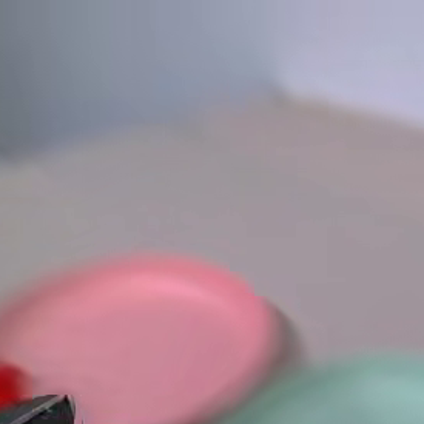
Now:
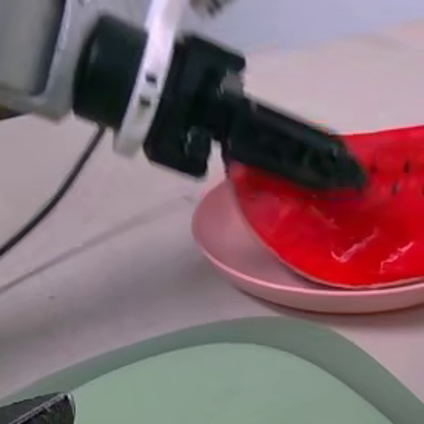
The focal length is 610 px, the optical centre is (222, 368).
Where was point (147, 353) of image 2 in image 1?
out of view
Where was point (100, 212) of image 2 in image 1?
out of view
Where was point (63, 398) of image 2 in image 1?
on the gripper
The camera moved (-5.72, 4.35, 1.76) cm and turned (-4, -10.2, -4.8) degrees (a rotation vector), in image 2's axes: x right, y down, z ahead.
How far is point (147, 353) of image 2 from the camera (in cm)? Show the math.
Same point in image 1: out of view, so can't triangulate
Estimated depth ≈ 30.3 cm
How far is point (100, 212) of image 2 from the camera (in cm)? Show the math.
Same point in image 1: out of view, so can't triangulate
Estimated depth ≈ 43.5 cm
